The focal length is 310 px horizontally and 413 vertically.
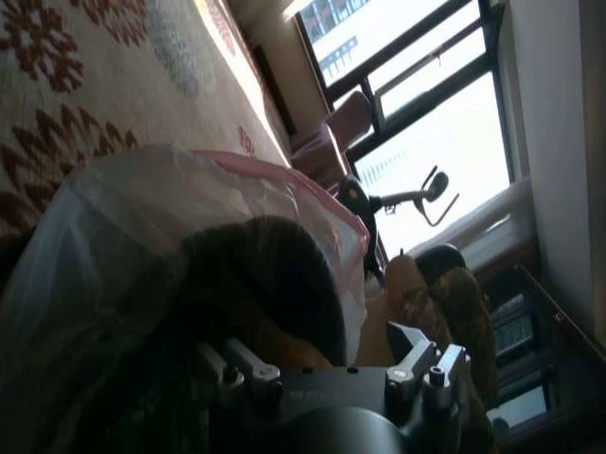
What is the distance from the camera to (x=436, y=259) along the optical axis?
190.3 centimetres

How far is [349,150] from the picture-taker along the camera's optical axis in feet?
11.789

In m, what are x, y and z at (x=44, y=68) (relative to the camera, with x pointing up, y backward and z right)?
(0.242, -0.616, -0.523)

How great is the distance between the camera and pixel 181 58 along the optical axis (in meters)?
1.278

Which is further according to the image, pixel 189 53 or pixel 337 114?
pixel 337 114

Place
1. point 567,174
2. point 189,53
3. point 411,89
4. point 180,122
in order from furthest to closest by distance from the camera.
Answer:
point 411,89 > point 567,174 > point 189,53 > point 180,122

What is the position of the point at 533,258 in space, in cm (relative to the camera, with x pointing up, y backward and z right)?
(-29.2, -403.2, 302.7)

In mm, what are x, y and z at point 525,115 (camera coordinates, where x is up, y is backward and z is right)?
(884, -3159, 2292)

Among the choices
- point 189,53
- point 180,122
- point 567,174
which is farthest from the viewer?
point 567,174

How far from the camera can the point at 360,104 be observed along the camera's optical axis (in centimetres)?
321.9

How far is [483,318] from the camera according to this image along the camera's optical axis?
181.3 cm

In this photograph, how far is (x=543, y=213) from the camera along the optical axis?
344.0 centimetres

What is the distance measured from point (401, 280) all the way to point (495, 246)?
2862 mm

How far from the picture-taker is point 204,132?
1.237 metres

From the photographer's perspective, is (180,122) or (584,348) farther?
(584,348)

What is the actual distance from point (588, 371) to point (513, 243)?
1.438 metres

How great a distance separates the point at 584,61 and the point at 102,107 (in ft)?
9.844

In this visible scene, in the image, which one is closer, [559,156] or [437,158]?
[559,156]

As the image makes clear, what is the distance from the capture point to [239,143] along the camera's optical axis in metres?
1.610

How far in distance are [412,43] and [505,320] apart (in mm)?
2608

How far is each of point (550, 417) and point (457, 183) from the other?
2046mm

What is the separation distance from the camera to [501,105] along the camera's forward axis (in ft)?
11.548

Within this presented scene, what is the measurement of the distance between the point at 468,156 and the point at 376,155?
3.769 feet
